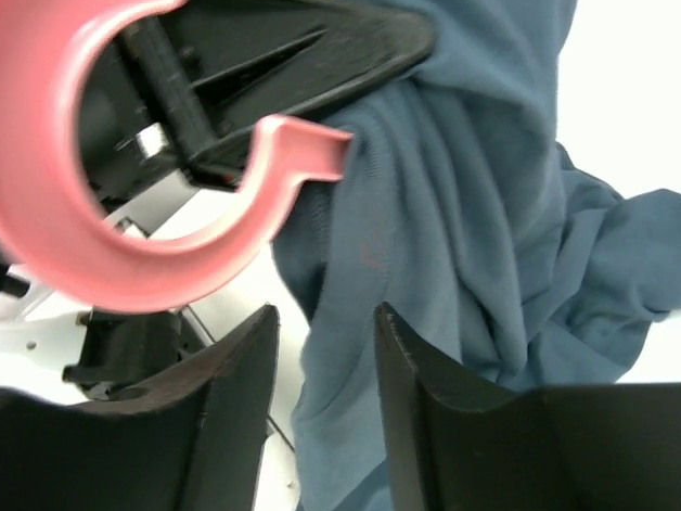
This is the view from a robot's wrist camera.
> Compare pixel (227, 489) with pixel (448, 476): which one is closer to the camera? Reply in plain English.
Should be pixel (448, 476).
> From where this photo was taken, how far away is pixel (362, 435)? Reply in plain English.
Maybe 8.1 inches.
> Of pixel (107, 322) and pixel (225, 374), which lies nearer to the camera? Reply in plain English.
Looks like pixel (225, 374).
